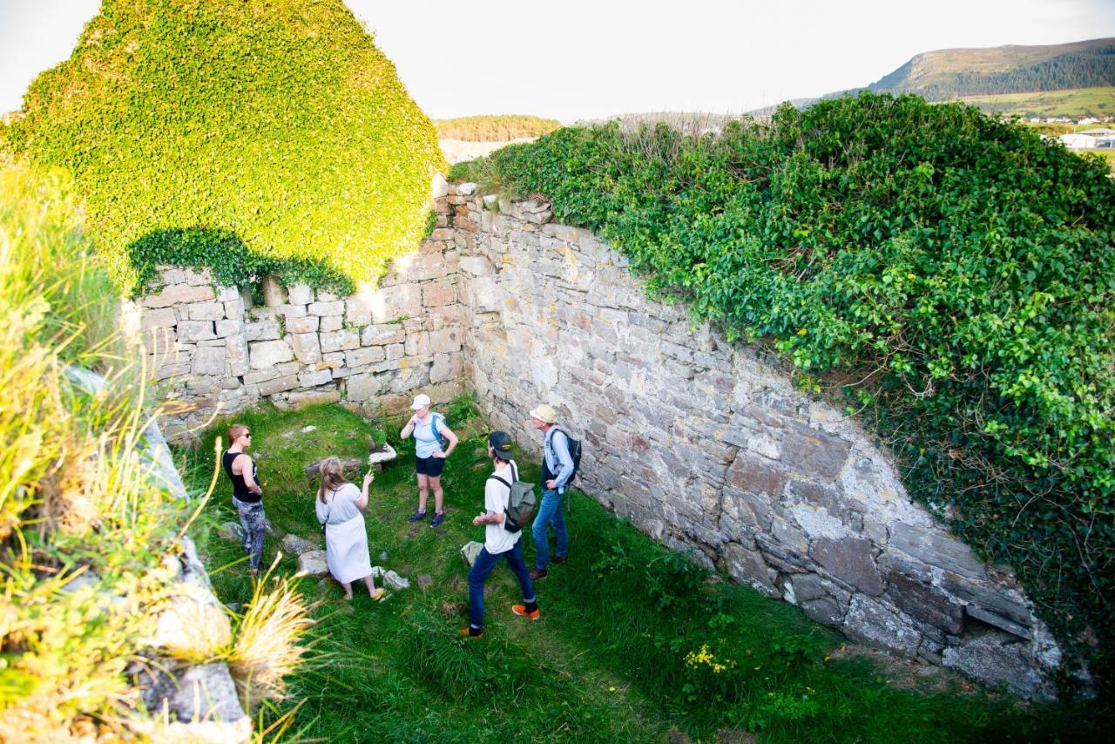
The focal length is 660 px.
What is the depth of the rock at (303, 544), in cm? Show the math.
Opposite edges: (282, 537), (318, 550)
True span ≈ 38.5 cm
Span in pixels = √((318 - 282)² + (550 - 537)²) = 38 px
Distance from the camera = focal length × true span / span in pixels = 660 × 38.5 / 38 = 668.7 cm
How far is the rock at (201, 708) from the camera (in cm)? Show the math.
Opposite edges: (138, 675), (249, 740)
True span ≈ 43.3 cm
Span in pixels = √((249 - 138)² + (740 - 675)²) = 129 px
Distance from the camera = focal length × true span / span in pixels = 660 × 43.3 / 129 = 221.5 cm
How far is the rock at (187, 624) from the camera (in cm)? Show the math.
Opposite edges: (155, 630), (231, 630)
True span ≈ 27.3 cm
Span in pixels = 231 - 155 = 76 px
Distance from the camera = focal length × true span / span in pixels = 660 × 27.3 / 76 = 237.1 cm
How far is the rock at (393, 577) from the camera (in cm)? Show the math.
Opposite edges: (372, 571), (410, 586)
True span ≈ 38.9 cm
Span in pixels = √((410 - 372)² + (586 - 571)²) = 41 px
Distance from the camera = focal length × true span / span in pixels = 660 × 38.9 / 41 = 626.2 cm
